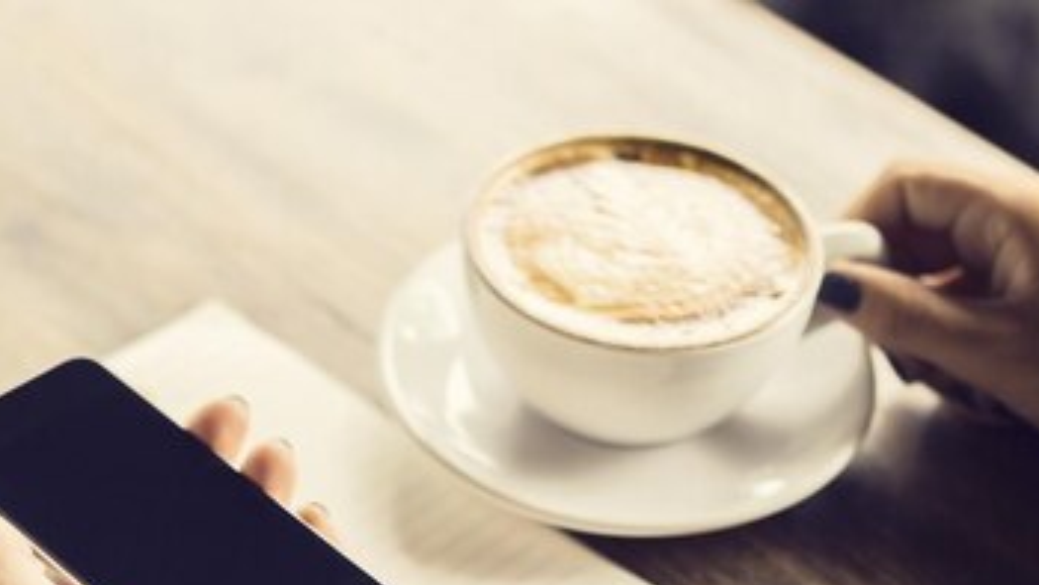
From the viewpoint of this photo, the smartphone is 0.834 metres away.
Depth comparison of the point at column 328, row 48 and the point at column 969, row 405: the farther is the point at column 328, row 48.
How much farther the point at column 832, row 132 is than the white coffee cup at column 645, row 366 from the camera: 0.171 metres.
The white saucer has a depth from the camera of 0.901 metres.
